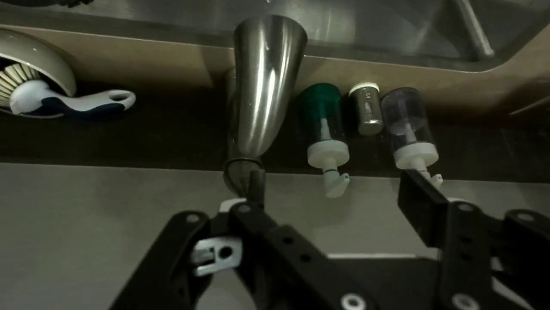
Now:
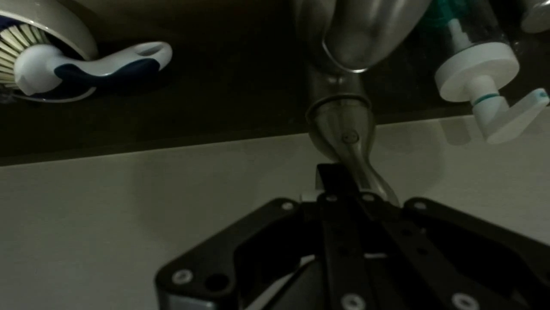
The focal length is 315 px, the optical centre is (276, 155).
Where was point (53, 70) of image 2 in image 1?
[41, 99]
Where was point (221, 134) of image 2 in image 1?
[162, 163]
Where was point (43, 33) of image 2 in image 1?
[37, 72]
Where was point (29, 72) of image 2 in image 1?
[22, 98]
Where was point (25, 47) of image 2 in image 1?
[23, 81]
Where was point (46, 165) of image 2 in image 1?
[7, 166]
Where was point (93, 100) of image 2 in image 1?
[60, 120]
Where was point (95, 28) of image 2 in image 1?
[77, 71]
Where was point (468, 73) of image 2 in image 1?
[322, 154]
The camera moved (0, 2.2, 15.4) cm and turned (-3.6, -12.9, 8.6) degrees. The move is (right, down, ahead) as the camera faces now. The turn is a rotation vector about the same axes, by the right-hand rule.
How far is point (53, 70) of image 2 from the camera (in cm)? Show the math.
In image 1: (41, 99)
Lens distortion: small
Corrected for the turn = (41, 99) rotated by (3.6, 12.9, -8.6) degrees = (129, 114)
Parallax in x = 129 − 53 = 76 px
Pixels from centre = 129 − 276 = -147 px
Depth = (focal length × move right − pixels from centre × move ahead) / parallax = (315 × 0 − (-147) × 15.4) / 76 = (0 − (-2263.8)) / 76 = 2263.8 / 76 = 29.8 cm
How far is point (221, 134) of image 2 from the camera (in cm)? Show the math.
In image 1: (162, 163)
Lens distortion: small
Corrected for the turn = (162, 163) rotated by (3.6, 12.9, -8.6) degrees = (238, 154)
Parallax in y = 154 − 134 = 20 px
Pixels from centre = 154 − 155 = -1 px
Depth = (focal length × move down − pixels from centre × move ahead) / parallax = (315 × 2.2 − (-1) × 15.4) / 20 = (693 − (-15.4)) / 20 = 708.4 / 20 = 35.4 cm
